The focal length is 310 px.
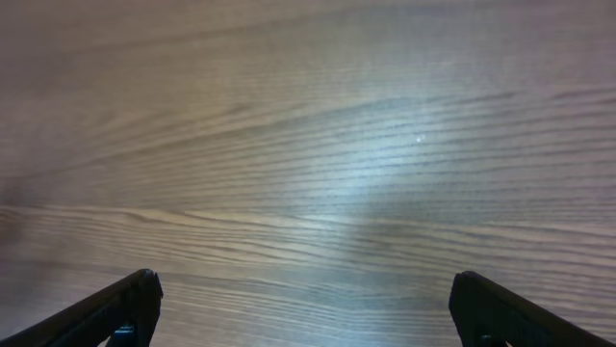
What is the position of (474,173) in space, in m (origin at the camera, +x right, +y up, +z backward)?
(0.157, -0.002, -0.287)

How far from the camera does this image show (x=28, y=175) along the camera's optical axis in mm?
427

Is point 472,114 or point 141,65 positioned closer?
point 472,114

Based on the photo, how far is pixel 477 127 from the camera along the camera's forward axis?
0.29 meters

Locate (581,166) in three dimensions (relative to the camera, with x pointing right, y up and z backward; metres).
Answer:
(0.238, 0.005, -0.266)

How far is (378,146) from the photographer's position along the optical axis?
311 millimetres

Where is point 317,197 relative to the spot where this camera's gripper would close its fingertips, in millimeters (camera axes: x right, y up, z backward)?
(13, 9, -229)

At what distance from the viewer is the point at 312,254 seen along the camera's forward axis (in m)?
0.32

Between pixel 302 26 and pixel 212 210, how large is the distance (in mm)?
226

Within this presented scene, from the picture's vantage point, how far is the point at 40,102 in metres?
0.43

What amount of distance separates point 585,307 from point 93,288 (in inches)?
20.47

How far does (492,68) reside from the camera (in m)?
0.29

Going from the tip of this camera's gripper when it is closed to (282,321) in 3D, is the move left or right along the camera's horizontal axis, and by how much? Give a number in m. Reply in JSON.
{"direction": "left", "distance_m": 0.024}

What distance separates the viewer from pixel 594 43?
268 mm

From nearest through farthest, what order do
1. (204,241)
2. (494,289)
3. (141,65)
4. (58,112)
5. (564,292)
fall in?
(494,289)
(564,292)
(204,241)
(141,65)
(58,112)

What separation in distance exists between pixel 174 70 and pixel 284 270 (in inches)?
10.51

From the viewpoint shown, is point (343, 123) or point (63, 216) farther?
point (63, 216)

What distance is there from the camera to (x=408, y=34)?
0.31 m

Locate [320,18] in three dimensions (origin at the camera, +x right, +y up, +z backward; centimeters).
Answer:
(1.6, 16.3, -33.2)

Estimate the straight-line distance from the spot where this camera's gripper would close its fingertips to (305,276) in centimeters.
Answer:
23.9

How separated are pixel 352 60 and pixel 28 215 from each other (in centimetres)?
47.3

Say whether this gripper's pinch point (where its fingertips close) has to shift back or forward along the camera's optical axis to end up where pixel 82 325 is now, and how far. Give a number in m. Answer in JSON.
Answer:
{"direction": "back", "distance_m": 0.032}

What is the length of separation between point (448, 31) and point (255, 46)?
20.0 centimetres

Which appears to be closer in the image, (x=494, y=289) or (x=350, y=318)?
(x=494, y=289)

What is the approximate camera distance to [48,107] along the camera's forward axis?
42.4 centimetres

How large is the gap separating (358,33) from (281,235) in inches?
8.87

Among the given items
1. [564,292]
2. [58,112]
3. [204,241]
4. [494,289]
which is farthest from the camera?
[58,112]
